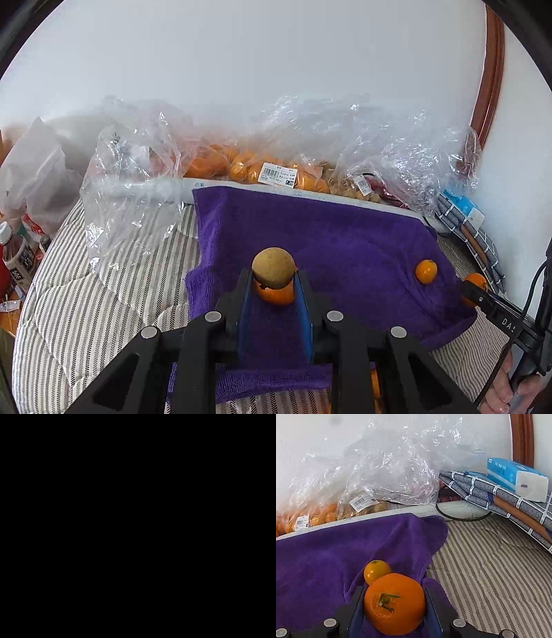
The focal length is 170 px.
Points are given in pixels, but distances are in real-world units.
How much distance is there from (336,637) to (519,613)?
0.581ft

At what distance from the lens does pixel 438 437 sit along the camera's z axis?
21.2 cm

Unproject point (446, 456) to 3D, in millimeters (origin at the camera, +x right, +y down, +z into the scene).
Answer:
(51, -107, 240)

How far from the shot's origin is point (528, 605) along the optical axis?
14.3 cm

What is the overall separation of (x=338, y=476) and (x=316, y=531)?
160mm

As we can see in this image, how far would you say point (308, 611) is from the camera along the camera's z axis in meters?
0.159

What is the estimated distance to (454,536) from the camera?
264mm

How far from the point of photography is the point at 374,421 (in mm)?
278

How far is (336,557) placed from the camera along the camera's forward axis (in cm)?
23.3

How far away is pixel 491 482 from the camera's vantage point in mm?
245

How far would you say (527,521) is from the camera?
0.674ft

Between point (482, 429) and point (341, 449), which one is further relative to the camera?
point (482, 429)

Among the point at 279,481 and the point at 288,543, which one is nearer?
the point at 288,543

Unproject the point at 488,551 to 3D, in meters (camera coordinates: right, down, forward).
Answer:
(0.110, 0.034, 0.226)

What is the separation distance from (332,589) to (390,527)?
12.6cm

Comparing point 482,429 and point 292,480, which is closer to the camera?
point 292,480

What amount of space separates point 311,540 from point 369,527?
11.1 cm

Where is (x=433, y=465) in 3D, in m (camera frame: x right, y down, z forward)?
(0.033, -0.098, 0.258)

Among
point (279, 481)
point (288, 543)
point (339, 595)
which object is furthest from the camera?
point (279, 481)

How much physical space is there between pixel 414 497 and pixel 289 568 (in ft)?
0.833

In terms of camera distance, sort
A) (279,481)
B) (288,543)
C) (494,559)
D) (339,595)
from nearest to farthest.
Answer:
(339,595) → (494,559) → (288,543) → (279,481)

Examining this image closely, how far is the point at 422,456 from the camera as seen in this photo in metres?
0.259

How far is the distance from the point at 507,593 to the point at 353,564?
0.666 feet
